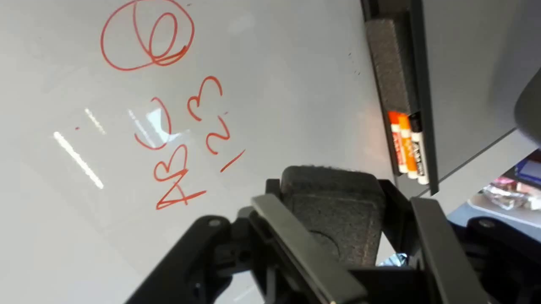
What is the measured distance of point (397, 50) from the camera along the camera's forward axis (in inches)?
14.98

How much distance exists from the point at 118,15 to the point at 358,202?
0.280 meters

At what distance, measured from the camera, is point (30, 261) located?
0.342m

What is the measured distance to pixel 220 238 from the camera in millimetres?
106

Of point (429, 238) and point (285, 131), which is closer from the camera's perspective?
point (429, 238)

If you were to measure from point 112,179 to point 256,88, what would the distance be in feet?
0.631

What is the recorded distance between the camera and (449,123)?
512mm

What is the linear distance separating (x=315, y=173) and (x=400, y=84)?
0.305 meters

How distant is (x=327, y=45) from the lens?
0.389 metres

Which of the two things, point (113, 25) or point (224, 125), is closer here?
point (113, 25)

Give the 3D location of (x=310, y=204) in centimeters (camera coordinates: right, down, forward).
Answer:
(1.8, 2.4, 14.6)

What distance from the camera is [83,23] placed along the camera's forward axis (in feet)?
0.928

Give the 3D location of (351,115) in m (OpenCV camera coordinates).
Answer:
(0.113, -0.055, 0.444)

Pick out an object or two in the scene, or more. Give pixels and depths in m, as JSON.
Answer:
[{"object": "whiteboard", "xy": [291, 106], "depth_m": 0.399}]

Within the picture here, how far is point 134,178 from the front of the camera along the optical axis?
1.156ft

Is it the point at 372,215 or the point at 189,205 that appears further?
the point at 189,205

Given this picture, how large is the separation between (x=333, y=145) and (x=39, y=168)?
35.2 centimetres

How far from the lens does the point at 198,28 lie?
0.322m
